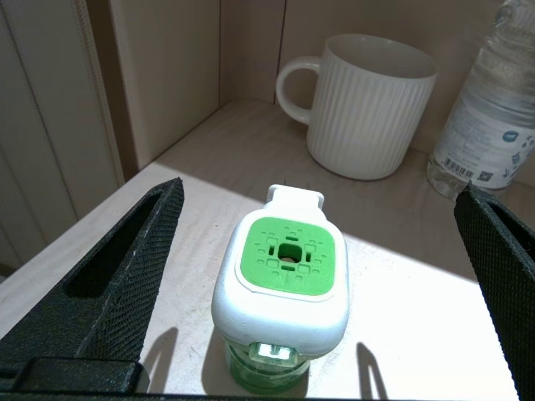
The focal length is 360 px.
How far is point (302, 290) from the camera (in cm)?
12.3
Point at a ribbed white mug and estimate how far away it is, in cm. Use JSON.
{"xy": [366, 91], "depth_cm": 25.6}
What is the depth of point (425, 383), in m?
0.19
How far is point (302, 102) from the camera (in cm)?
33.1
